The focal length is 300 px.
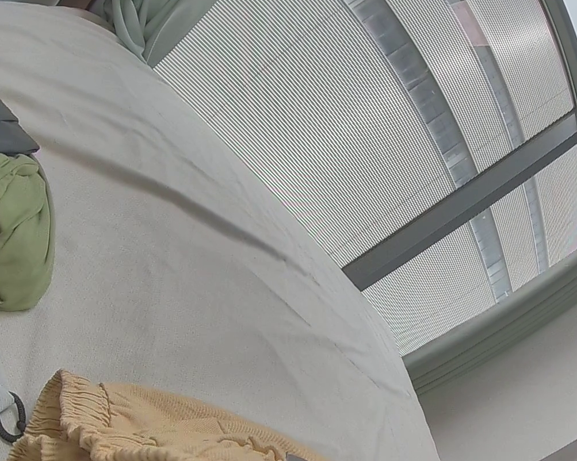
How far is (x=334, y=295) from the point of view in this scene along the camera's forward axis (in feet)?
3.128

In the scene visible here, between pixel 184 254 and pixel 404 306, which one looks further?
pixel 404 306

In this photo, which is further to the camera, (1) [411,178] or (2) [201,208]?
(1) [411,178]

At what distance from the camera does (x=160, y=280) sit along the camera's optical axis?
0.322 m

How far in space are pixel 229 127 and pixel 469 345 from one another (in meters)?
1.797

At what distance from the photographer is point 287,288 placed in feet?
2.080

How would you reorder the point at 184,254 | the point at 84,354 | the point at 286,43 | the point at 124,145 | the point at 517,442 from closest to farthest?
the point at 84,354
the point at 184,254
the point at 124,145
the point at 286,43
the point at 517,442

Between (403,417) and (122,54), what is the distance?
4.576 ft

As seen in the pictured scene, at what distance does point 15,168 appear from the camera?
7.59 inches

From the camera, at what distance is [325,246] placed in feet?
4.890

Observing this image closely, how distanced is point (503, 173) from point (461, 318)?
0.912 metres

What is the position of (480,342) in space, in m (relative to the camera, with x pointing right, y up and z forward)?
(1.232, -0.643, 1.615)

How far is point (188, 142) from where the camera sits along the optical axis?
2.370 feet

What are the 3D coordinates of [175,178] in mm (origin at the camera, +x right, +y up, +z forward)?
(-200, 99, 521)

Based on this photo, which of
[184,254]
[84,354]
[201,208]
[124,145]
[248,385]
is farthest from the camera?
[201,208]

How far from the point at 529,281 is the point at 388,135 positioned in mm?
1295

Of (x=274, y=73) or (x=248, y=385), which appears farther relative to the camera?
(x=274, y=73)

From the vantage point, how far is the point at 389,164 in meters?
1.331

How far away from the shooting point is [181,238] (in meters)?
0.418

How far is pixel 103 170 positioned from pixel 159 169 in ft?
0.444

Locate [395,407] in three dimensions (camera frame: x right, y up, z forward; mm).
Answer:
(330, -509, 754)

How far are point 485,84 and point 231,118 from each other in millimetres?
1114

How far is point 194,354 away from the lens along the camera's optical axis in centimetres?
28.7
